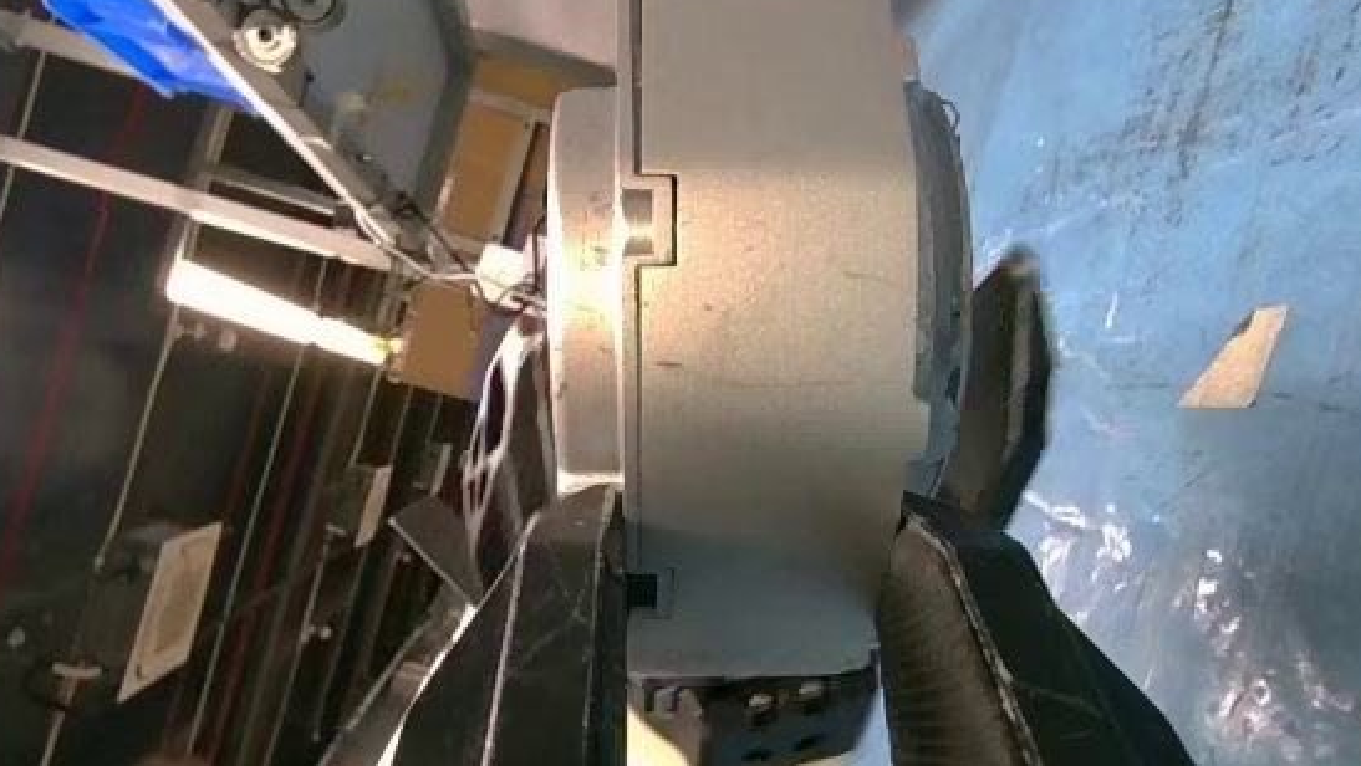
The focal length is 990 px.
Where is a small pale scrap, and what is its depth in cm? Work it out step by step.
Position in the image: (1230, 384)
Edges: (1212, 406), (1288, 310)
Span in the image = sqrt((1288 - 1212)^2 + (406 - 310)^2) = 122 px
True span: about 2.7 cm
Distance = focal length * true span / span in the image = 990 * 2.7 / 122 = 21.9 cm
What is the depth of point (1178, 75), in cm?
30.4
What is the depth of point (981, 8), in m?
0.573
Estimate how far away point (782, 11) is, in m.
0.095
